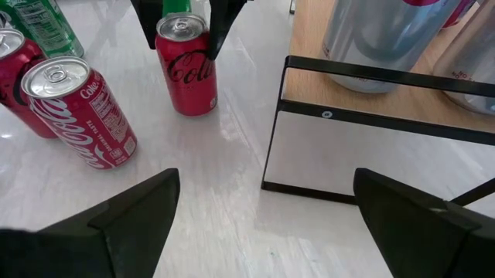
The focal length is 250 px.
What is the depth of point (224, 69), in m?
0.416
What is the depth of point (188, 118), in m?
0.353
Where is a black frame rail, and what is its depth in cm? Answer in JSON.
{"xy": [296, 62], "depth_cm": 15.4}
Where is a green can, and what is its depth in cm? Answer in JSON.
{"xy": [35, 16], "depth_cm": 33.0}
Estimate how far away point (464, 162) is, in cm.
19.8
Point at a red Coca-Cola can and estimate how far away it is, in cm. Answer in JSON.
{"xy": [73, 103], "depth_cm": 21.4}
